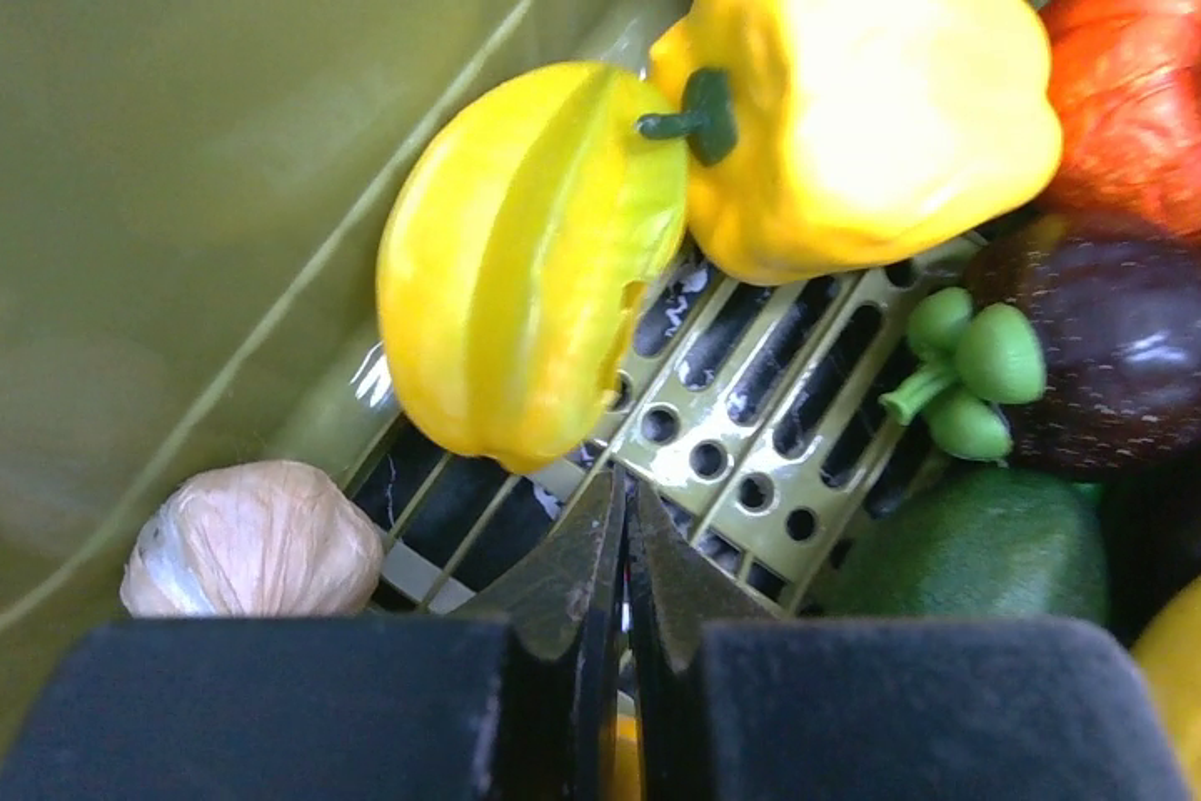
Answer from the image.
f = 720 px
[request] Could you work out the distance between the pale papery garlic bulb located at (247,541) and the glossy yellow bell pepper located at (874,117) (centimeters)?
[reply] Somewhere around 14.8 cm.
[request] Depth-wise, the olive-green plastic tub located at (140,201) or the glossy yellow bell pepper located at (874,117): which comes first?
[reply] The olive-green plastic tub, I think.
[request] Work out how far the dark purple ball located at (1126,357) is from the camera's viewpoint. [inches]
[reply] Around 5.8 in.
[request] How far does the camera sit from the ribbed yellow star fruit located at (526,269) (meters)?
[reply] Around 0.140 m.
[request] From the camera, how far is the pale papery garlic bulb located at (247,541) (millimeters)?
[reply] The depth is 142 mm.
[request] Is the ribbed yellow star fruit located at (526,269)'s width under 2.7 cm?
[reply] No
